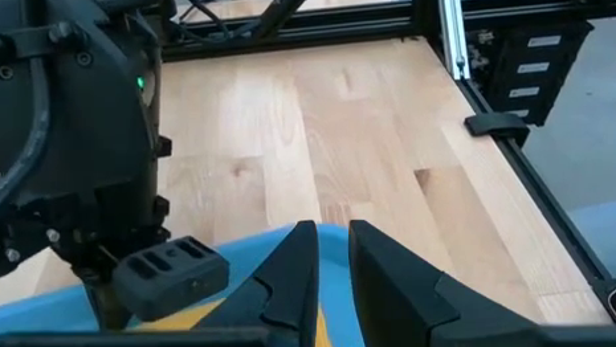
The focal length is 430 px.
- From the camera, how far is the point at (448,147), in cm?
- 43.3 cm.
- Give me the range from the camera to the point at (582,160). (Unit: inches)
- 61.2 in.
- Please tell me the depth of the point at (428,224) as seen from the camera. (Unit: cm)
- 36.7 cm.
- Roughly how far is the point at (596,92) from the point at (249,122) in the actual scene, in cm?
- 190.3 cm.
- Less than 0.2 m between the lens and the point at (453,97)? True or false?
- False.
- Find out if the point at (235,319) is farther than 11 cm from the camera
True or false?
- False.
